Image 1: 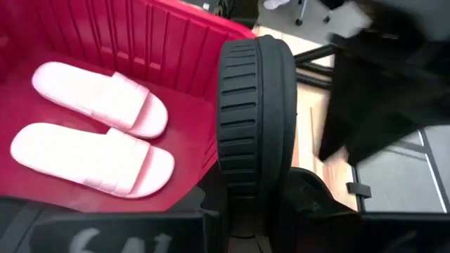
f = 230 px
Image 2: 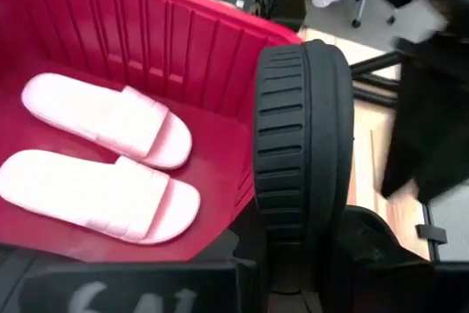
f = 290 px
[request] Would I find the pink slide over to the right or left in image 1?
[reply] left
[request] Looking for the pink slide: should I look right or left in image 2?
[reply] left
